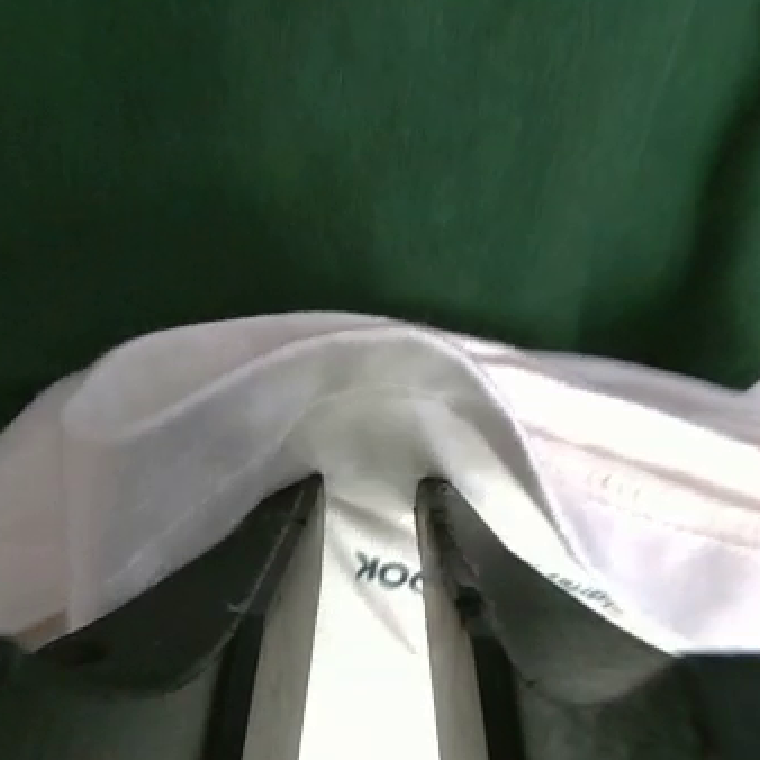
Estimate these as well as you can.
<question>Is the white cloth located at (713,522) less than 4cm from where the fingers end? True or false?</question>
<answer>False</answer>
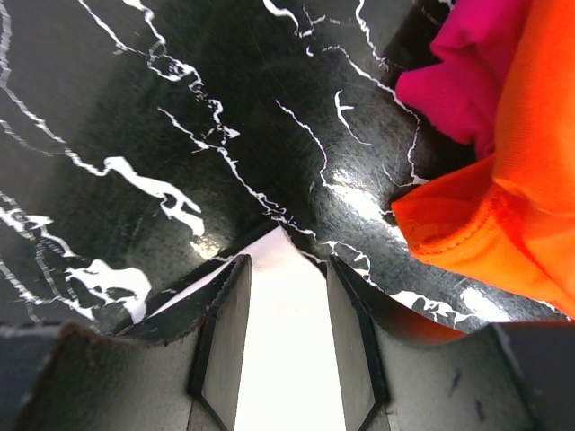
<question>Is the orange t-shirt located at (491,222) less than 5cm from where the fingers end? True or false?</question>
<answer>False</answer>
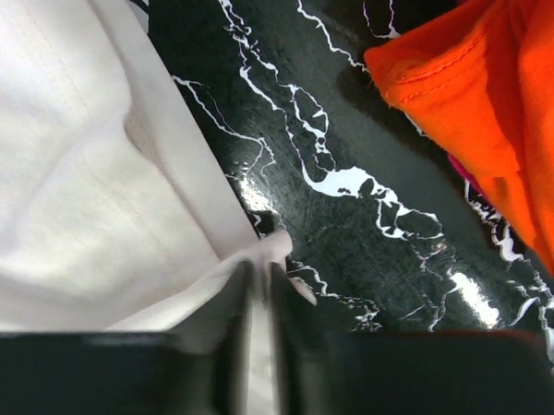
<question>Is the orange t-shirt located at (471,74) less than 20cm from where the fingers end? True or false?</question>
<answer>True</answer>
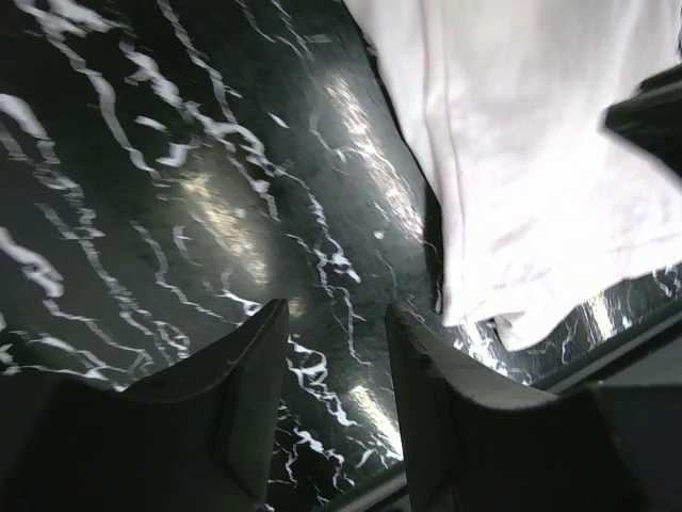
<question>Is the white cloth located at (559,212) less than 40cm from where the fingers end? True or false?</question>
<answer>True</answer>
